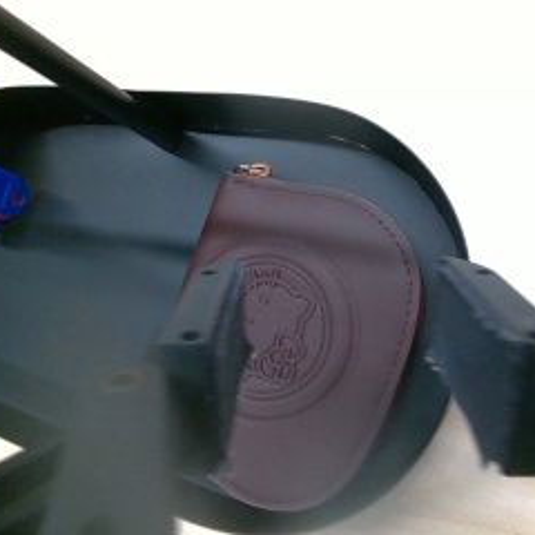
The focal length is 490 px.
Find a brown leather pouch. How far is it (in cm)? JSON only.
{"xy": [324, 250], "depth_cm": 16.4}
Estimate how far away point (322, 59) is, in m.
0.212
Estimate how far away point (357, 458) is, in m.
0.152
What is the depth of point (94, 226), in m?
0.234
